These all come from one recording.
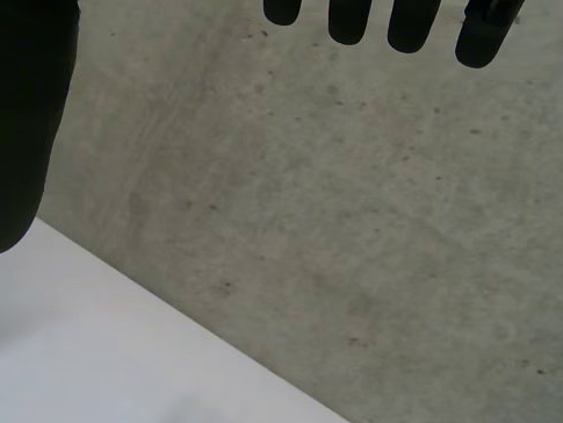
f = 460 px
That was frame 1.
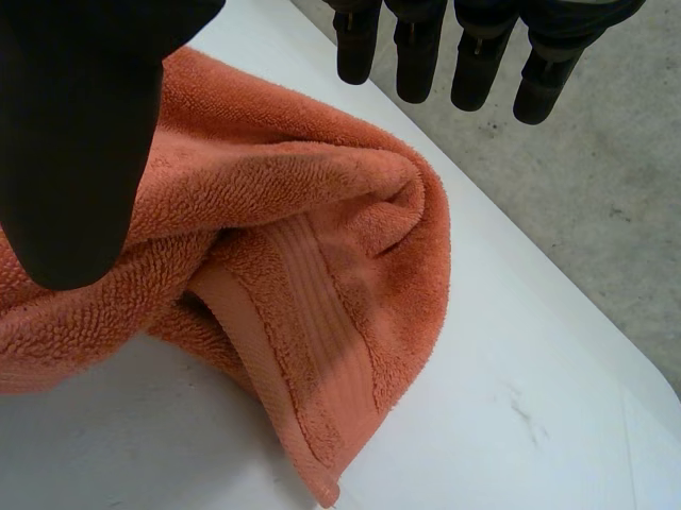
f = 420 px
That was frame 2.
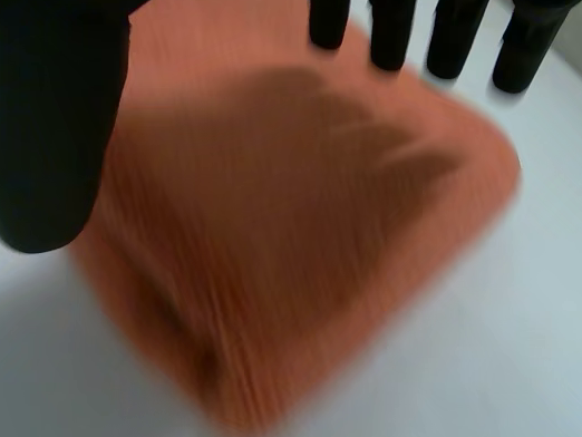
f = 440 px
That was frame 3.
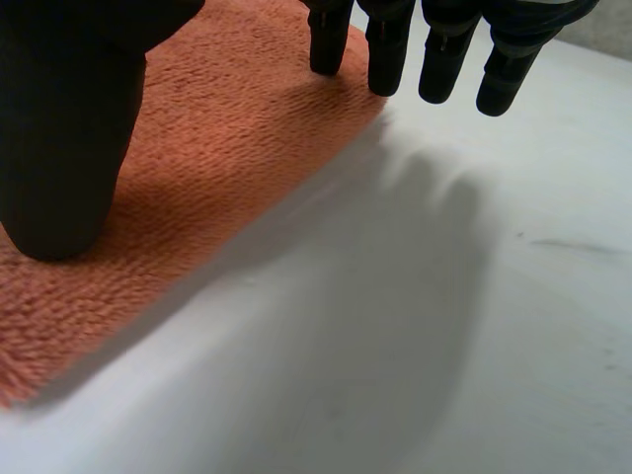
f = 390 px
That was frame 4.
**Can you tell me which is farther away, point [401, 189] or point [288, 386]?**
point [401, 189]

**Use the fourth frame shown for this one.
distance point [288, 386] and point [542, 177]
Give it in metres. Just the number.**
0.183

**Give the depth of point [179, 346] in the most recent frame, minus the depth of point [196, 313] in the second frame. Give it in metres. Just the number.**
-0.069

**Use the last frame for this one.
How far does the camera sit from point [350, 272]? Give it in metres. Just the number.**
0.134

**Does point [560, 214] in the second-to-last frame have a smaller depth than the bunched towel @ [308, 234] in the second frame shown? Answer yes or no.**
no

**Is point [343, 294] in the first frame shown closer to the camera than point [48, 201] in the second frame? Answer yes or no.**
no

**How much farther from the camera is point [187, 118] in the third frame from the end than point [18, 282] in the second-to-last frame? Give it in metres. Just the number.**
0.028

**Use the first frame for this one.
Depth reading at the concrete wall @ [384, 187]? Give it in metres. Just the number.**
0.648

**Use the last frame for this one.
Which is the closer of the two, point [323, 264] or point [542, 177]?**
point [323, 264]

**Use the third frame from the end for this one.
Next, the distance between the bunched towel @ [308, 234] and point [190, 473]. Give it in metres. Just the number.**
0.096

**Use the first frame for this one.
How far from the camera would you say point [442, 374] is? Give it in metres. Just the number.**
0.654

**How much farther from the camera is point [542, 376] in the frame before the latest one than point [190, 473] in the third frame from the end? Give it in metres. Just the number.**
0.047

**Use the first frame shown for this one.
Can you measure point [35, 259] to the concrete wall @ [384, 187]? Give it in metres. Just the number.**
0.489

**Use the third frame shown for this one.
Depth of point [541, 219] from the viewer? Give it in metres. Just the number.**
0.280

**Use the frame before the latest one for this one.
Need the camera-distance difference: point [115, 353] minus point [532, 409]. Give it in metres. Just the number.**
-0.058

